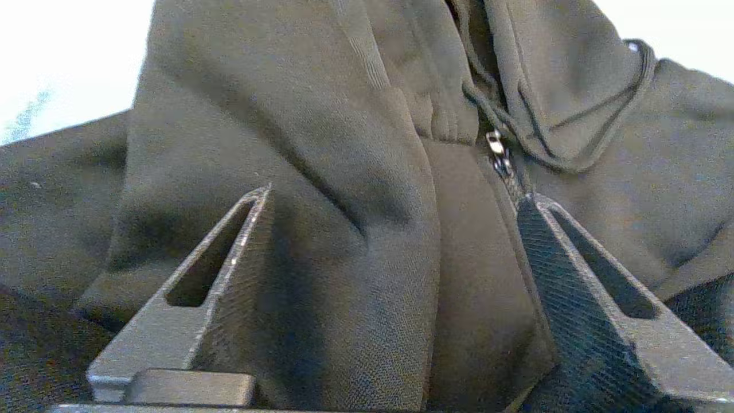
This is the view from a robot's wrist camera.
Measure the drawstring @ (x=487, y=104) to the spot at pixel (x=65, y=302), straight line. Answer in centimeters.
20.9
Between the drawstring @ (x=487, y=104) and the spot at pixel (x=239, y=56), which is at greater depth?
drawstring @ (x=487, y=104)
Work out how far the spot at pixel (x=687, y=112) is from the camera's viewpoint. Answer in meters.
0.233
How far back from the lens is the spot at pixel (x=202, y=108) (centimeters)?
13.6
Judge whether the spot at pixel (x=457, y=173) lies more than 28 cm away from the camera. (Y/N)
N
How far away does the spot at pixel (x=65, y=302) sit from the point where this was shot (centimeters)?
14.0
